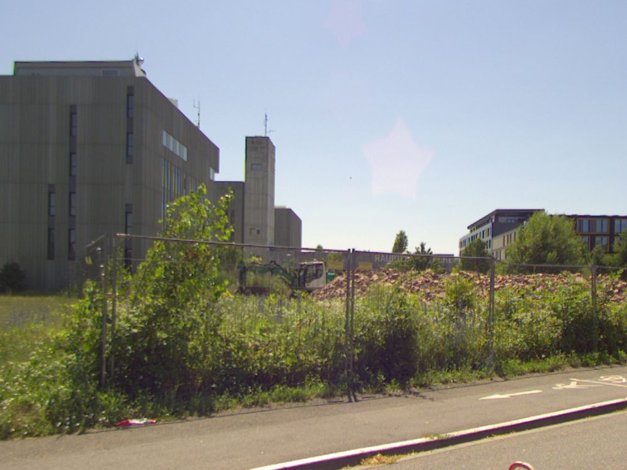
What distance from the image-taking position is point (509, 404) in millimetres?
8390

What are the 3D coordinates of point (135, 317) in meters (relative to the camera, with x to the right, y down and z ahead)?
(-2.11, 0.95, 8.01)

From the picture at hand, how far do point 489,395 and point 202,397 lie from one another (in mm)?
3958

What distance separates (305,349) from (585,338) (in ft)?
23.6

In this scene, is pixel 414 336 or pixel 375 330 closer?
pixel 375 330

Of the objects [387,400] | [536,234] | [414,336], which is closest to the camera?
[387,400]

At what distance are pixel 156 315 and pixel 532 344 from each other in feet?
24.7

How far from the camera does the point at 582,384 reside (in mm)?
10188

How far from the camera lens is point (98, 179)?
7595cm

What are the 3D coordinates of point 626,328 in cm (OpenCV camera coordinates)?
(725, 209, 1508)

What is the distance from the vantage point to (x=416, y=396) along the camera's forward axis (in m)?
8.85

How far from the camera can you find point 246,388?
8463 mm

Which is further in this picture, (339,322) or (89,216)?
(89,216)

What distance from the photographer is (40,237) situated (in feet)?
249

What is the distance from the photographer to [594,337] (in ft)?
44.8

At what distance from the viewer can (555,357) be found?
39.8 ft

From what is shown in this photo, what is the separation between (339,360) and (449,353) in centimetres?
254

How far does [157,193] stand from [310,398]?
75067 mm

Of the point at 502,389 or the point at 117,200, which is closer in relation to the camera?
the point at 502,389

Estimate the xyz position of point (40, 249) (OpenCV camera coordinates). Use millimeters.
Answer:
(-30194, 1645, 75884)

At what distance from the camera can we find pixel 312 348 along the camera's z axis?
9438 mm

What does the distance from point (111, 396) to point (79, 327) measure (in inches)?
58.0

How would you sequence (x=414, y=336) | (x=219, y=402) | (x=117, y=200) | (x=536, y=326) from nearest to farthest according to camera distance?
(x=219, y=402) < (x=414, y=336) < (x=536, y=326) < (x=117, y=200)
